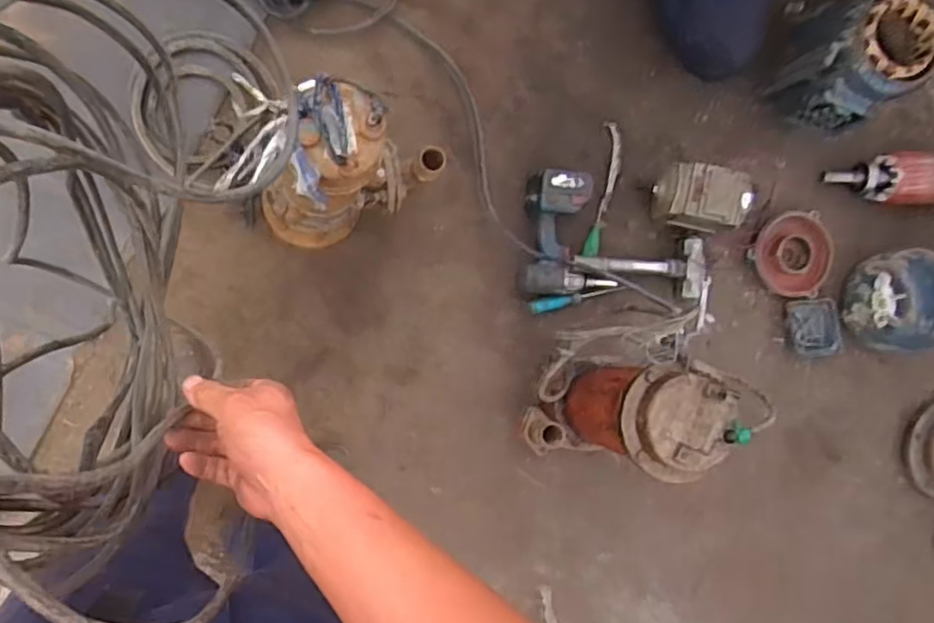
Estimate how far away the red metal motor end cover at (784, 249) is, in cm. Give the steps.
Edge pixels: (790, 210), (790, 299)
True size across the view: about 19.2 cm
Size in the image = 299 - 210 = 89 px
Focal length: about 660 px
Distance = focal length * true size / size in the image = 660 * 19.2 / 89 = 142.4 cm
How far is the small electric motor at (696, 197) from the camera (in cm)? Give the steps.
Edge pixels: (652, 186), (752, 206)
True size across the view: about 20.8 cm
Size in the image = sqrt((752 - 652)^2 + (206 - 186)^2) = 102 px
Distance = focal length * true size / size in the image = 660 * 20.8 / 102 = 134.6 cm
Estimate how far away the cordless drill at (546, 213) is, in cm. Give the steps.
Edge pixels: (571, 170), (571, 298)
True size across the view: about 25.5 cm
Size in the image = 298 - 170 = 128 px
Distance = focal length * true size / size in the image = 660 * 25.5 / 128 = 131.5 cm
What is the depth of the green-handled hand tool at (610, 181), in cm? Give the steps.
Edge pixels: (617, 124), (592, 256)
True size across the view: about 27.7 cm
Size in the image = sqrt((617 - 592)^2 + (256 - 124)^2) = 134 px
Distance = focal length * true size / size in the image = 660 * 27.7 / 134 = 136.4 cm
